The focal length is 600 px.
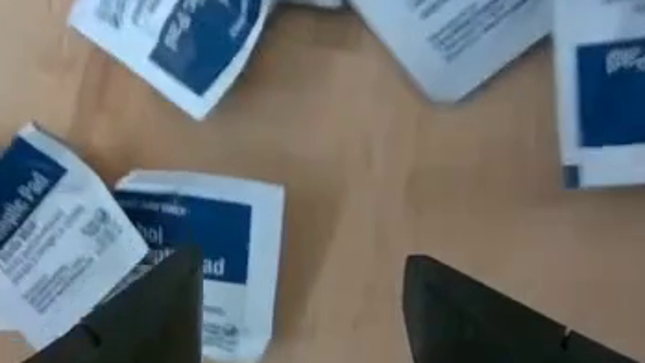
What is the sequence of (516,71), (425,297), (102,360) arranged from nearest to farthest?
(102,360)
(425,297)
(516,71)

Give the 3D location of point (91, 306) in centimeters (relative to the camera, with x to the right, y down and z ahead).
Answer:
(-5.5, 2.9, 13.6)

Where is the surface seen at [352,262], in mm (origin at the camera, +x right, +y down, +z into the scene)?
(6, 17, 131)

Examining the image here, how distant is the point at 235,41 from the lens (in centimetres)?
12.3

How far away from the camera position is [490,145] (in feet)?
0.411

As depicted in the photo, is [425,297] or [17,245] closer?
[425,297]

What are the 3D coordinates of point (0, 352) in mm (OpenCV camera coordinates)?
(-82, 44, 144)

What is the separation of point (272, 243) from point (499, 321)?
57 mm

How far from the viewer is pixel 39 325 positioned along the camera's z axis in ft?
0.458

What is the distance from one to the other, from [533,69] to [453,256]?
0.040 meters

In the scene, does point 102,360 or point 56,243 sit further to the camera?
point 56,243

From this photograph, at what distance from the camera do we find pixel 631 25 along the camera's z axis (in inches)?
4.34

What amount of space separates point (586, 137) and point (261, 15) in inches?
2.59

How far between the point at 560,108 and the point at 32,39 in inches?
4.59

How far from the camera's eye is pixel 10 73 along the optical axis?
0.137 metres

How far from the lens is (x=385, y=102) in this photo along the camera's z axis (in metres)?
0.127

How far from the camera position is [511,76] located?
0.404 feet

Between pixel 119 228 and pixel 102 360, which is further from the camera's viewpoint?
pixel 119 228

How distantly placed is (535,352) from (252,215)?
6.8 cm

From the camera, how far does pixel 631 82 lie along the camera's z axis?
11.2 cm

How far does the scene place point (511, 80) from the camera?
0.123 metres

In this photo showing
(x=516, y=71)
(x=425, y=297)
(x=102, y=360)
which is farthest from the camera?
(x=516, y=71)
